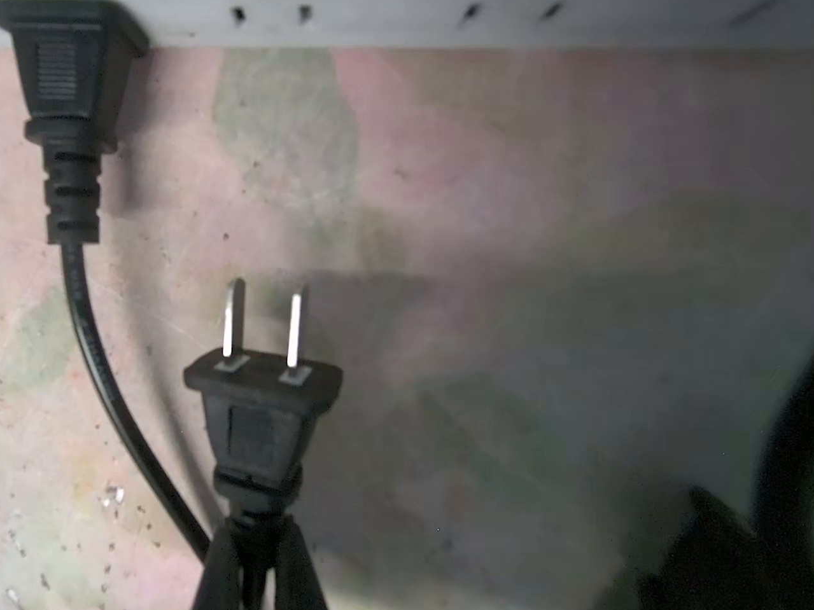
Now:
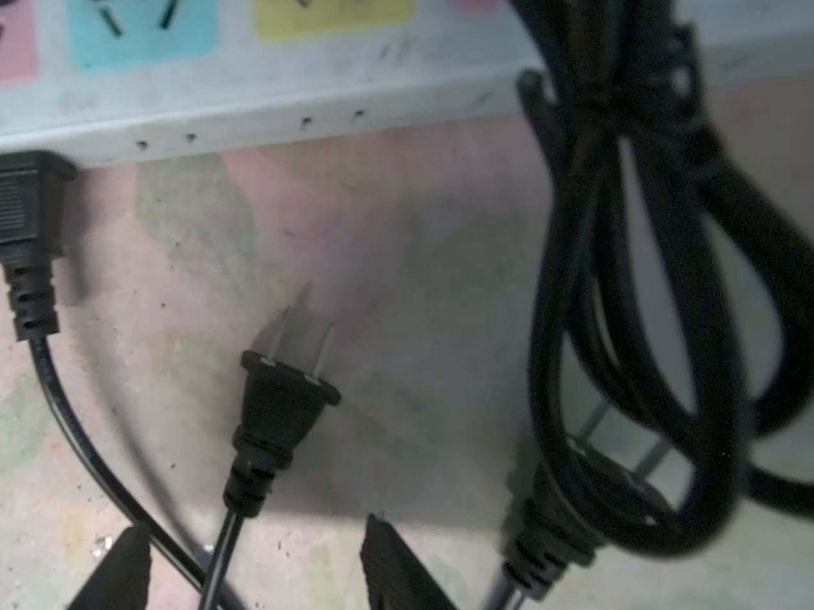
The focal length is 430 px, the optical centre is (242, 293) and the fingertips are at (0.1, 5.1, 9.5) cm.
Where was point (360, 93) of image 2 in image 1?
out of view
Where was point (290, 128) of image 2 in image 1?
[445, 20]
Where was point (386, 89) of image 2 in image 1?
out of view
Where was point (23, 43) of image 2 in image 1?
out of view
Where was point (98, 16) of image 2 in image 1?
out of view
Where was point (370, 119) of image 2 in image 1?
[562, 24]
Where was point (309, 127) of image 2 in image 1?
[471, 24]
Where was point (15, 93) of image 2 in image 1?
out of view
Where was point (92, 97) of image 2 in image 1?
out of view
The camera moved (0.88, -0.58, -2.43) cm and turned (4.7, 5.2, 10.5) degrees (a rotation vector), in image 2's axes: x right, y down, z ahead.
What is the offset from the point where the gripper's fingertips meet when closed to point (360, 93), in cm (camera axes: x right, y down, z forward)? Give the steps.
Same point in image 1: out of view, so can't triangulate
Estimated depth: about 9.3 cm
Right of the camera: about 2.5 cm
Down from the camera: about -4.1 cm
From the fingertips = (right, down, depth) - fingertips = (2.5, -4.1, 9.3) - (0.1, 5.1, 9.5) = (2.4, -9.2, -0.2) cm
Would closing now pinch that exact spot? no
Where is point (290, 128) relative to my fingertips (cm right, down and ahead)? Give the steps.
Same point in image 1: (445, 20)
Lens distortion: small
Without the rotation = (445, 20) rotated by (-4.7, -5.2, -10.5) degrees = (346, 49)
Shift in y = 49 - 128 = -79 px
Pixels from centre = 49 - 293 = -244 px
Depth = (focal length * move down - pixels from centre * move ahead) / shift = (430 * (-0.58) - (-244) * (-2.43)) / (-79) = (-249.4 - 592.92) / (-79) = -842.32 / (-79) = 10.7 cm
Right of the camera: about 1.2 cm
Down from the camera: about -3.8 cm
From the fingertips = (right, down, depth) - fingertips = (1.2, -3.8, 10.7) - (0.1, 5.1, 9.5) = (1.1, -8.9, 1.2) cm
Would closing now pinch that exact spot? no
